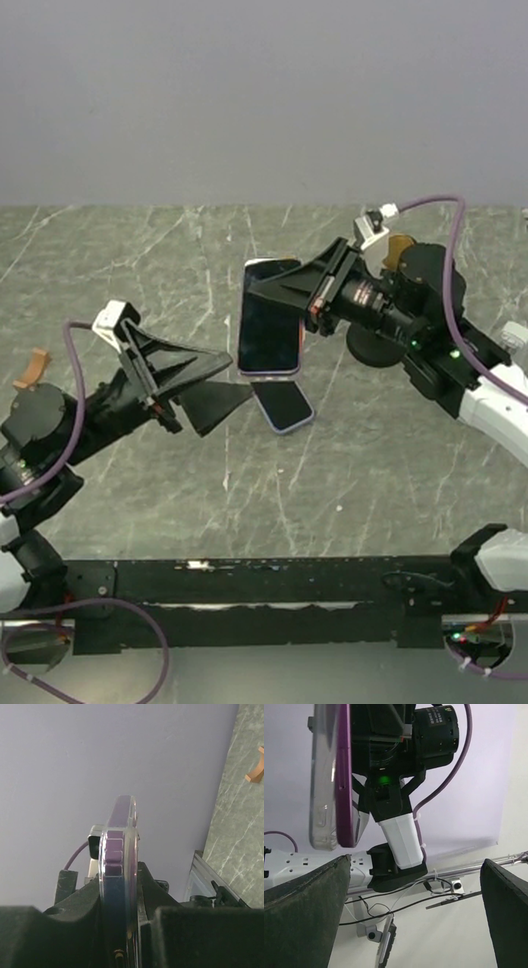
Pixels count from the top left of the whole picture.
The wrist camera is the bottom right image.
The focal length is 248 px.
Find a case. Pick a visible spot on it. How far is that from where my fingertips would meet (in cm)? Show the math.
Where the fingertips would meet: at (414, 861), depth ≈ 14.9 cm
Case: at (321, 779), depth ≈ 11.4 cm
Ahead = object depth − fingertip depth = 11.4 − 14.9 = -3.5 cm
Right of the fingertips ≈ -4.2 cm
Down from the fingertips ≈ -4.2 cm
Total distance = √(ahead² + right² + down²) = √((-3.5)² + (-4.2)² + (-4.2)²) = 6.9 cm
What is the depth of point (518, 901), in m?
0.087
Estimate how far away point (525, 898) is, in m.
0.086
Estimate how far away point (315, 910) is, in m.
0.103
